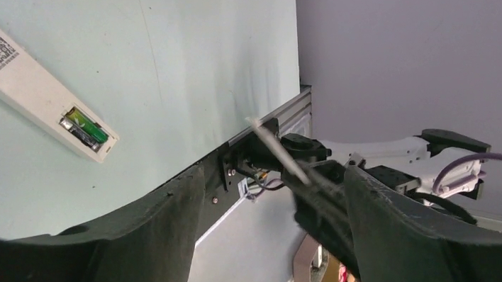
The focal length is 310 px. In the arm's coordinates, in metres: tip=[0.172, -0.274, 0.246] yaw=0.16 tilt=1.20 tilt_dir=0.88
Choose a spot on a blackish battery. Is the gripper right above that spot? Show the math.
Blackish battery: pixel (68, 125)
Going straight down, the gripper lands at: (26, 130)
Offset right in the picture ~ 0.024 m
Offset up in the picture ~ 0.003 m
Picture right, in the arm's axes = (cos(yaw), sin(yaw)) = (cos(0.16), sin(0.16)) = (0.987, 0.159)
Picture up, in the arm's axes = (-sin(yaw), cos(yaw)) = (-0.159, 0.987)
Move = offset right * picture right + offset up * picture up = 0.024 * (0.987, 0.159) + 0.003 * (-0.159, 0.987) = (0.023, 0.007) m
Goal = tip + move = (0.172, -0.274) + (0.023, 0.007) = (0.195, -0.267) m
Length of the move = sqrt(0.023**2 + 0.007**2) = 0.024 m
Lined up (within 0.02 m)? 0.024 >= 0.02, so no
